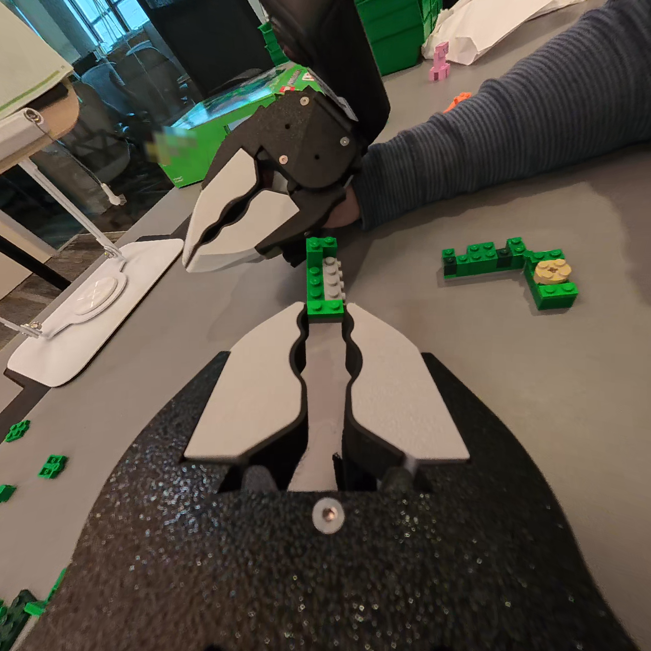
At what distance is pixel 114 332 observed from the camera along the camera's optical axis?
30.8cm

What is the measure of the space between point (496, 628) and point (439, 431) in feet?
0.12

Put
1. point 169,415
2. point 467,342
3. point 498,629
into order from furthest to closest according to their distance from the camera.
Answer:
point 467,342, point 169,415, point 498,629

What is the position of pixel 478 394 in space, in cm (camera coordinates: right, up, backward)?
(8.3, -3.7, -14.8)

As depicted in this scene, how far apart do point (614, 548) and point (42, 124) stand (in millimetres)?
507

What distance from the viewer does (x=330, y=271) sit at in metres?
0.14

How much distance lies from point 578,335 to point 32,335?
51.4 centimetres

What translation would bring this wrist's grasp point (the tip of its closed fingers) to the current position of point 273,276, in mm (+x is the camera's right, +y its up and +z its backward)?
(-52, 40, -127)

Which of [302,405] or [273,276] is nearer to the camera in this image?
[302,405]

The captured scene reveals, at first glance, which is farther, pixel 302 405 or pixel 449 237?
pixel 449 237

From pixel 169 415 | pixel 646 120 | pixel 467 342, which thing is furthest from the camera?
pixel 646 120

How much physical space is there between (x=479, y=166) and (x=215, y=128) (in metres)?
0.41

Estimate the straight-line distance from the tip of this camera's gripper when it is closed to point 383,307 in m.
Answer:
0.07

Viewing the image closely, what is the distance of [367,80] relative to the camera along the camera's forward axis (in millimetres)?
149

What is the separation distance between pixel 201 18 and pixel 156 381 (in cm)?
148.2

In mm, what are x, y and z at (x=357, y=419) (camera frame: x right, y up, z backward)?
(8, -25, -72)

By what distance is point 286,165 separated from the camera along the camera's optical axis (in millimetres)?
184

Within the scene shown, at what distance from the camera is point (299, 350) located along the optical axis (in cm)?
9.9

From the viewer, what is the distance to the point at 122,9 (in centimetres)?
384.3

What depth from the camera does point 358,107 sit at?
163mm

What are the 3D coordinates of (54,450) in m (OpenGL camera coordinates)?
(-0.227, -0.105, -0.229)

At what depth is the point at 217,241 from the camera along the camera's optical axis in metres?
0.19

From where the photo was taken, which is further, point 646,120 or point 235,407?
point 646,120

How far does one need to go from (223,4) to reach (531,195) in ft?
5.09

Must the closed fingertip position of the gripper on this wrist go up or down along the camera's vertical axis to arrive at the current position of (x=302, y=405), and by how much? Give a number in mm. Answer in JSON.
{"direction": "down", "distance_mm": 31}

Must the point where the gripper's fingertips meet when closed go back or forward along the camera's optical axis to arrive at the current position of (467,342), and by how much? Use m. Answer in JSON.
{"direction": "forward", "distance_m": 0.022}

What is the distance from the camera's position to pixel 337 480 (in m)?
0.15
